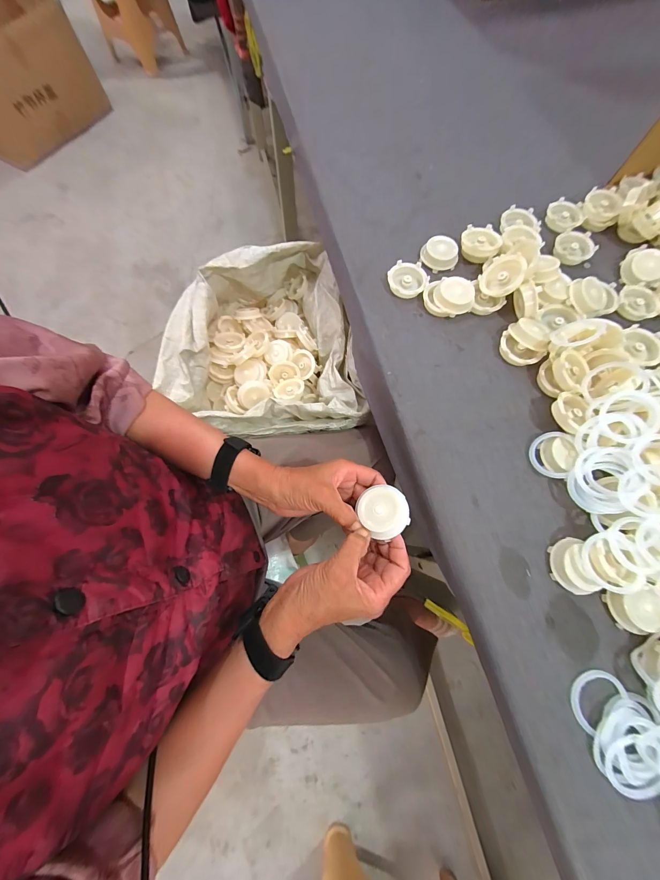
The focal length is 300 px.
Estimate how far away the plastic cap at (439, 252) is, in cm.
46.6
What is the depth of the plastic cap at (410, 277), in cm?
45.2
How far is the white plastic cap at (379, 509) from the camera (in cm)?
32.6
